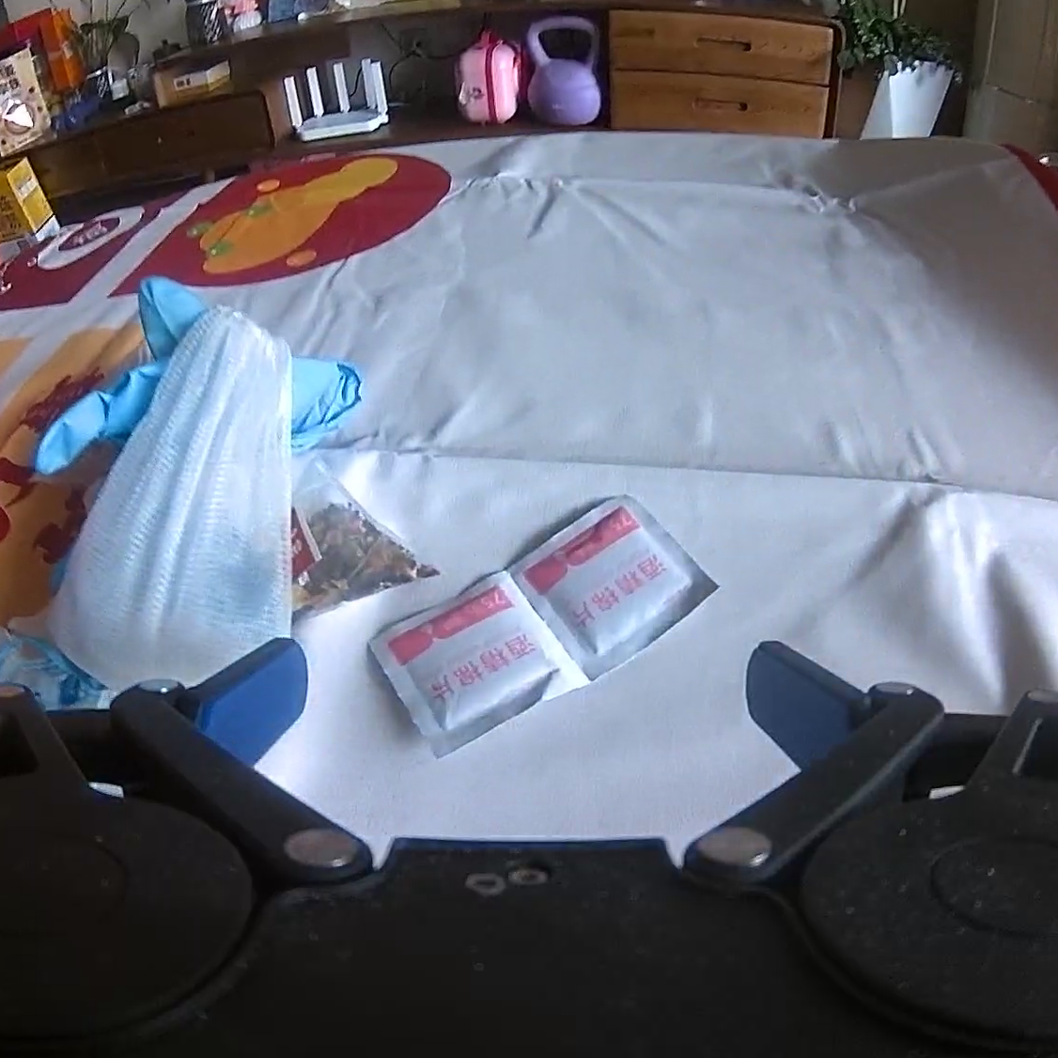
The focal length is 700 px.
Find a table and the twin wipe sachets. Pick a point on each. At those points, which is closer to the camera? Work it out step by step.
Table: pixel (735, 332), depth ≈ 31.9 cm
Twin wipe sachets: pixel (547, 614), depth ≈ 21.5 cm
Comparison: 21.5 < 31.9
Answer: twin wipe sachets
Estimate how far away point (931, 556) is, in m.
0.211
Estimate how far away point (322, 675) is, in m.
0.202
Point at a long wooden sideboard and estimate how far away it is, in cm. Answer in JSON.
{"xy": [725, 69], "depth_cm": 133.1}
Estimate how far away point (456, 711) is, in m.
0.193
